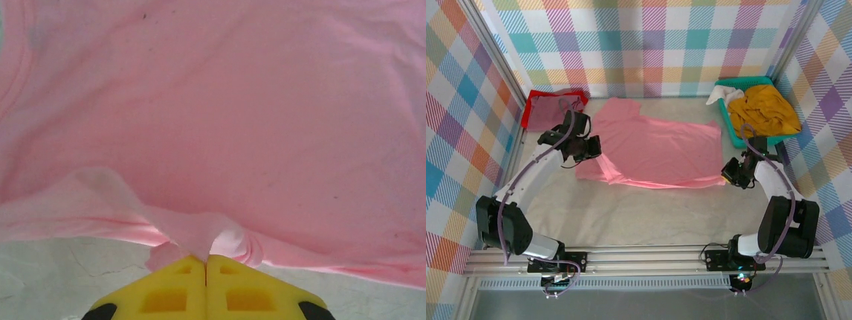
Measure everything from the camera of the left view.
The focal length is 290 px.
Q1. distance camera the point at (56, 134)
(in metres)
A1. That's 0.225 metres.

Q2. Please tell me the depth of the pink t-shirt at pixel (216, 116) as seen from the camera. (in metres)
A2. 0.274 metres.

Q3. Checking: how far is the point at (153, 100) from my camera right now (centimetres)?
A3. The camera is 25.3 centimetres from the point at (153, 100).

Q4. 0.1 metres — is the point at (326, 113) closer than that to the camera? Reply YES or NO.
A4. NO

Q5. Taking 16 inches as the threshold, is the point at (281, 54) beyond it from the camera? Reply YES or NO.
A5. NO

